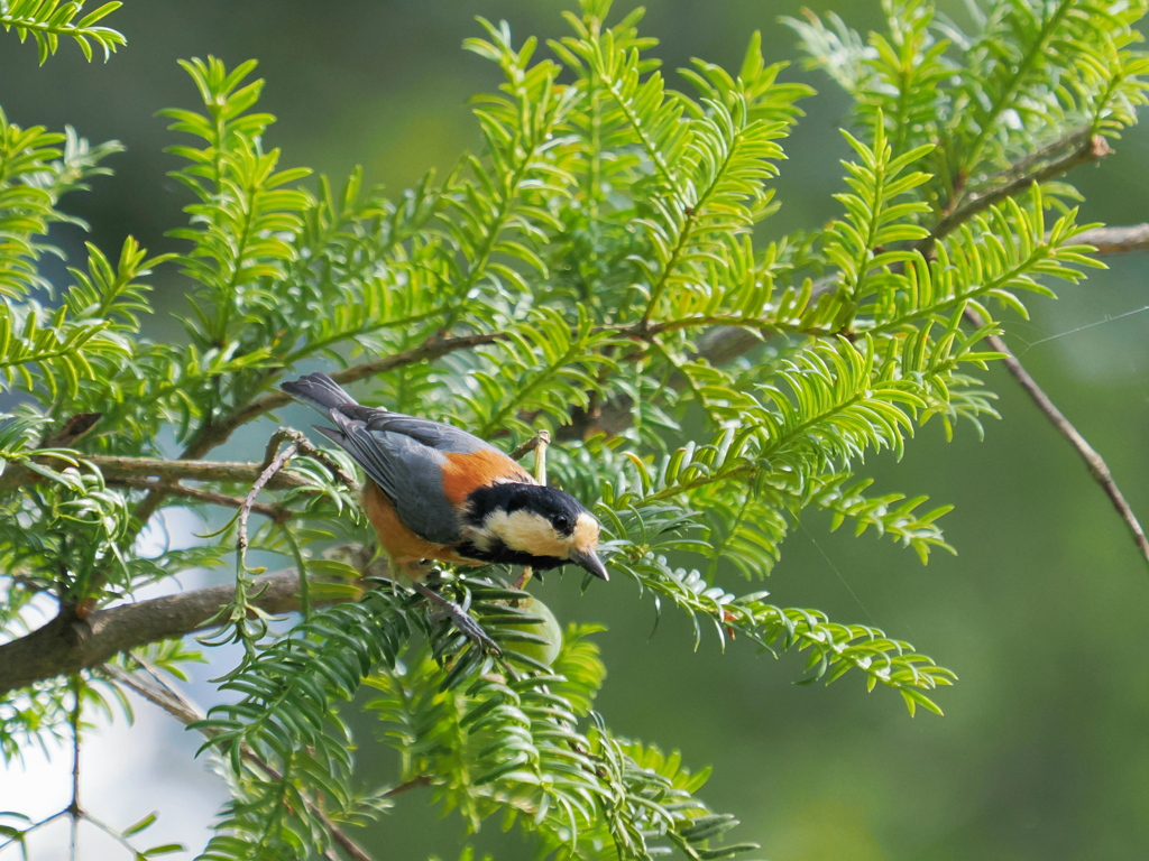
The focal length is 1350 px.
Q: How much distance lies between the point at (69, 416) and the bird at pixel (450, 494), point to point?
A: 11.8 cm.
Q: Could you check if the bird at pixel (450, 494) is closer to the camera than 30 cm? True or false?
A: False.
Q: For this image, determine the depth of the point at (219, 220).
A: 41.1 cm.
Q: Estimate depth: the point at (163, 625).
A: 39.0 cm.
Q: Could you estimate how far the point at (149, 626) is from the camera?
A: 39.1 cm.
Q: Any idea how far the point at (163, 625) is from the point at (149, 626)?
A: 0.4 cm.
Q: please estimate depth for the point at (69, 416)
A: 40.8 cm.
